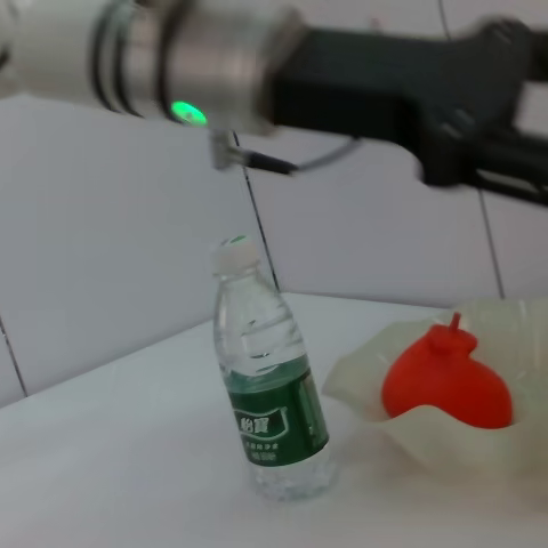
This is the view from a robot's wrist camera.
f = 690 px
[request] need width of the bottle
[reply] approx. 2.3 in
[request] The bottle length?
[reply] approx. 7.1 in
[request] Range to the pale fruit plate?
[reply] approx. 16.9 in
